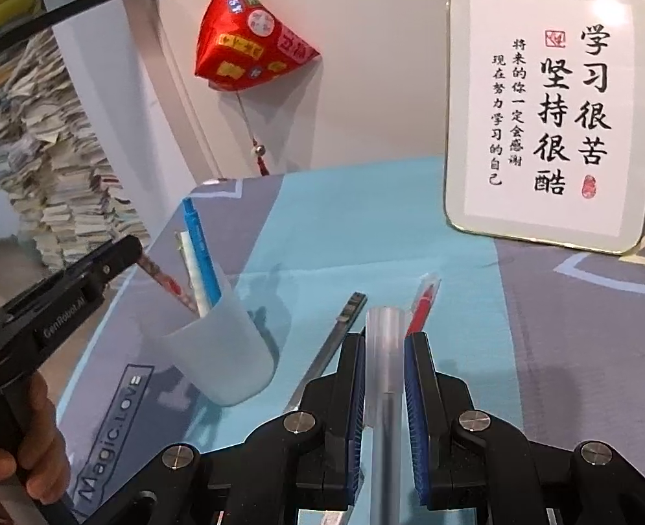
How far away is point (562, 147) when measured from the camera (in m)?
0.28

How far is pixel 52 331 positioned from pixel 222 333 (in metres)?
0.12

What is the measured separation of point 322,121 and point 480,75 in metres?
0.42

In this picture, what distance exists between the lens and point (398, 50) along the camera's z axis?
0.56m

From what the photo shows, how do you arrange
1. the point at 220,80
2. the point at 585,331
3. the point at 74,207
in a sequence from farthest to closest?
1. the point at 74,207
2. the point at 220,80
3. the point at 585,331

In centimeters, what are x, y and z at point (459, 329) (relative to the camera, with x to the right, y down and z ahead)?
(10.4, 5.3, 29.1)

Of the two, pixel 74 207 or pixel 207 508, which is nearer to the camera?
pixel 207 508

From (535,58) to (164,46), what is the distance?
66.5 centimetres

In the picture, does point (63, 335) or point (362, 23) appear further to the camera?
point (362, 23)

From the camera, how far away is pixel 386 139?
0.69 meters

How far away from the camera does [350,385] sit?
0.308 feet

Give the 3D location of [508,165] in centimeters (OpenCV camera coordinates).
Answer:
(16.2, -8.5, 31.7)

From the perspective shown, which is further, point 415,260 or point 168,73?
point 168,73

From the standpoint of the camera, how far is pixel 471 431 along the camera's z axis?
0.07 meters

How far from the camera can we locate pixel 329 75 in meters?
0.63

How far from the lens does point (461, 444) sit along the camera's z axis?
71 mm

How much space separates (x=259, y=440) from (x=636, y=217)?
34.4cm

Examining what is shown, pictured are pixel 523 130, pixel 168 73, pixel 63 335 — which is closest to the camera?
pixel 63 335

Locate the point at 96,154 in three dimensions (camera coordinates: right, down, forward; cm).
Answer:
(-62.4, -27.6, 93.7)

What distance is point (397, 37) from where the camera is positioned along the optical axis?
0.55 m

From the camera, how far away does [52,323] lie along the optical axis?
0.501ft

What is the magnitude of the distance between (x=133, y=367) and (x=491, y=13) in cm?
46.8

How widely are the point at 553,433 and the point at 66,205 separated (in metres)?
1.43
